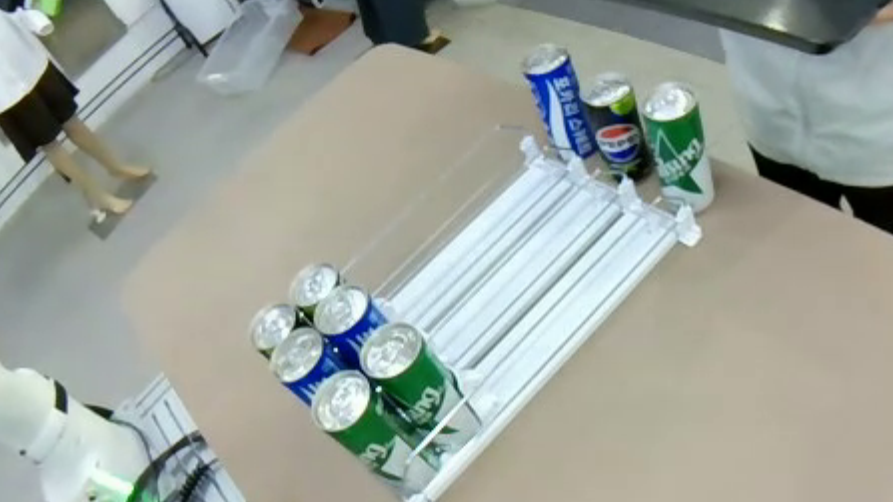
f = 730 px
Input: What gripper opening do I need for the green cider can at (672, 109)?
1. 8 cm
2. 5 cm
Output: 2.
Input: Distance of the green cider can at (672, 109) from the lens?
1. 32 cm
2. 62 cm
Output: 2.
